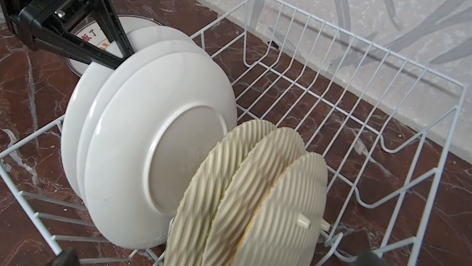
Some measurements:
If I add a logo on one half, which half makes it overlap the part of the white plate at (142, 39), right or left?
Left
A hand reaching in from which edge of the photo is less likely to knock the white plate at (142, 39), right or left?
Right
